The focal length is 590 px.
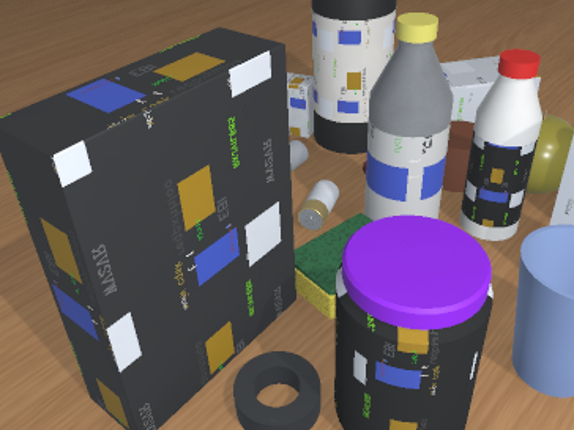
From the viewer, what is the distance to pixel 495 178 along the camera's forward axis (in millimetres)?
497

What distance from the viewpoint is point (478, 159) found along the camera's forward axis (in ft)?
1.64

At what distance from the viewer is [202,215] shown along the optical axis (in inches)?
13.82

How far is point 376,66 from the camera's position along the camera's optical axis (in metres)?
0.60

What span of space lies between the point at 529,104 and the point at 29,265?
0.45 metres

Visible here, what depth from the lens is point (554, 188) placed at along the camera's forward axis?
1.844 feet

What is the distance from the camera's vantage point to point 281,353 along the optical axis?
1.377ft

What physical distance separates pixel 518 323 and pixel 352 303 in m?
0.15

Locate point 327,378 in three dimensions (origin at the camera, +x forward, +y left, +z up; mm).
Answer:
(424, -28, -116)

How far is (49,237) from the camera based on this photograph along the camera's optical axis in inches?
12.18

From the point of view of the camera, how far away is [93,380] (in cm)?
39.0

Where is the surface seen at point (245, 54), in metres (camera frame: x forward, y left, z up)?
(0.341, 0.025, 0.095)

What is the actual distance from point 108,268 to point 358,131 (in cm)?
40.0
